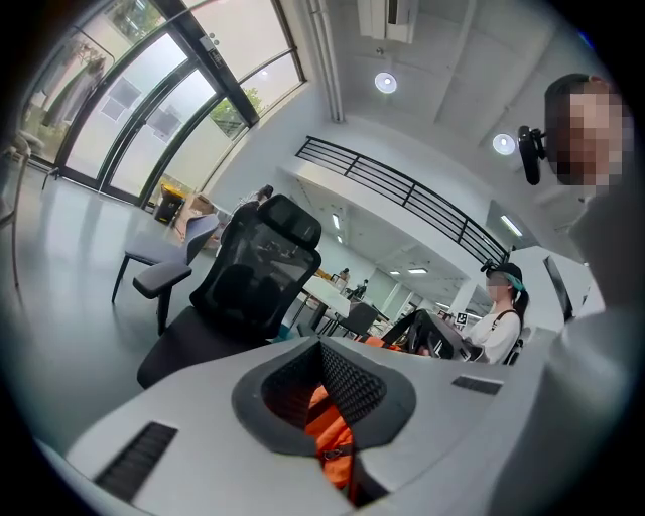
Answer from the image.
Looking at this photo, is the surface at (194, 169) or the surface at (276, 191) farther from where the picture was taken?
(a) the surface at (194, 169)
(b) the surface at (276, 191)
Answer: b
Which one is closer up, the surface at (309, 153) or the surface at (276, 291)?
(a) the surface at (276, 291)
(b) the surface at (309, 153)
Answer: a
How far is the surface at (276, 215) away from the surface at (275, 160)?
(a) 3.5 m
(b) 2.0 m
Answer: a
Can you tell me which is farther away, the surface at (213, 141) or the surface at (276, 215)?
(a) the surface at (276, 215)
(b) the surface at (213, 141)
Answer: b
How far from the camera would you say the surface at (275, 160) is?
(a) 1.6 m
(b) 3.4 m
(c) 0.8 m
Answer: b
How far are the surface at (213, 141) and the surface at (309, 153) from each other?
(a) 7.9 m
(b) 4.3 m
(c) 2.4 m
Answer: c
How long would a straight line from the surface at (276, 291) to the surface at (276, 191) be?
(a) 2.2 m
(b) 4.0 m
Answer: b
